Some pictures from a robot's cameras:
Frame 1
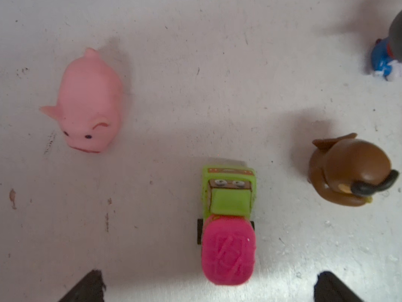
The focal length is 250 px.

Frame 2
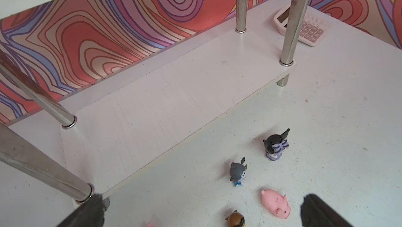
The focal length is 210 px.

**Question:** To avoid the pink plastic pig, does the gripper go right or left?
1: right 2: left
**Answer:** 2: left

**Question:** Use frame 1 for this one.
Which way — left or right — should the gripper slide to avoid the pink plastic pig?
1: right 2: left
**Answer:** 1: right

